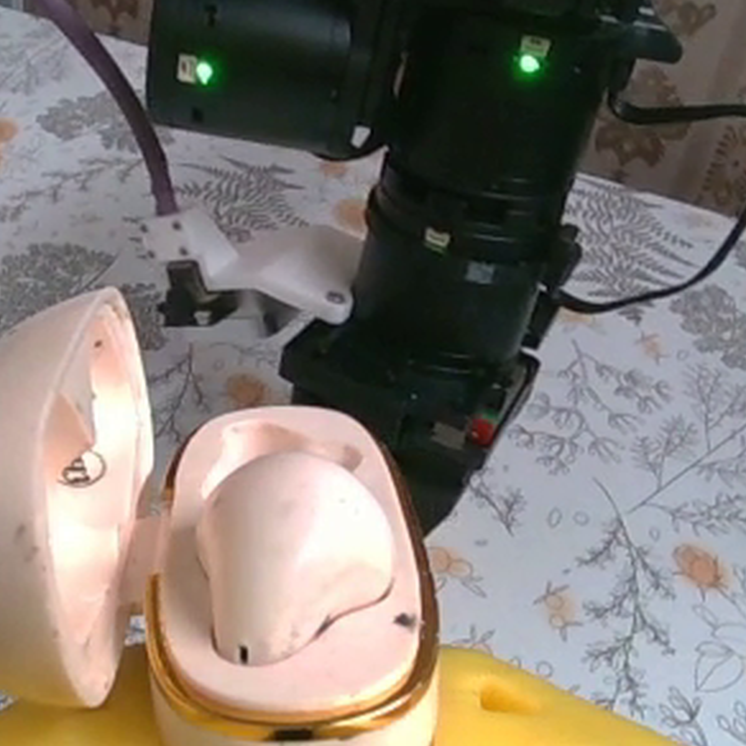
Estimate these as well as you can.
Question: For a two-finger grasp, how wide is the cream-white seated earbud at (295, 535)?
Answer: 1.4 cm

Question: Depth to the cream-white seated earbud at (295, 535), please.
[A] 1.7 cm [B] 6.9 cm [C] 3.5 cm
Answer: B

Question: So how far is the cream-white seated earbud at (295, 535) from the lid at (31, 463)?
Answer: 1.9 cm

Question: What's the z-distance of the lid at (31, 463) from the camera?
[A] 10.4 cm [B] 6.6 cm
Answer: B

